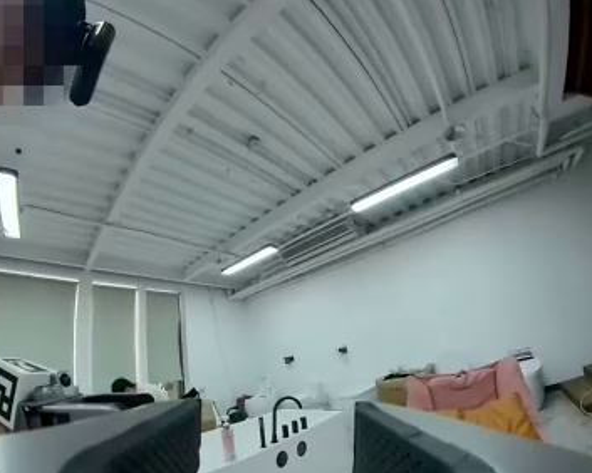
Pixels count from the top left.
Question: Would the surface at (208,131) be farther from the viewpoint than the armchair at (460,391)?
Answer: Yes.

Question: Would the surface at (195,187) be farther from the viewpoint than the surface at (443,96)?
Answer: Yes.

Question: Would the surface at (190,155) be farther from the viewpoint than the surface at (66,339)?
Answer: No.

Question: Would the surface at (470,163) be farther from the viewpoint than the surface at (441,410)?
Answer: Yes.

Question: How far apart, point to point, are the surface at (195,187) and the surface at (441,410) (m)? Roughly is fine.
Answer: 2.8

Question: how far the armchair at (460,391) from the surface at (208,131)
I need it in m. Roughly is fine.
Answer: 2.5

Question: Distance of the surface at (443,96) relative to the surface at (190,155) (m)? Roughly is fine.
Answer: 2.3

